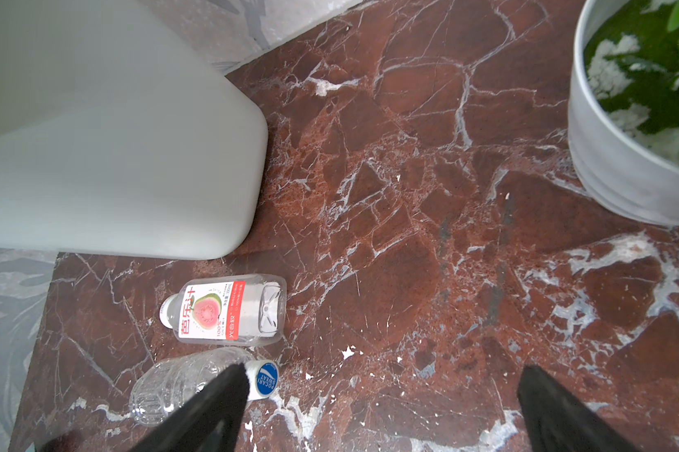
- Looking at a see-through print of this image from behind, is the potted plant to the left or right of the guava-label bottle at pixel 226,310?
- Left.
- Which side should I shove the bin at pixel 103,142 from, right or left, so it slides out of the frame across the closer side edge?
- Right.
- A box must be placed so both the potted plant and the guava-label bottle at pixel 226,310 are to its left in the image. Which one should it sit just beside, the potted plant or the guava-label bottle at pixel 226,310?
- The potted plant.
- If a horizontal line swept down the image from its top edge, which would it touch first, the potted plant or the guava-label bottle at pixel 226,310?
- The potted plant.
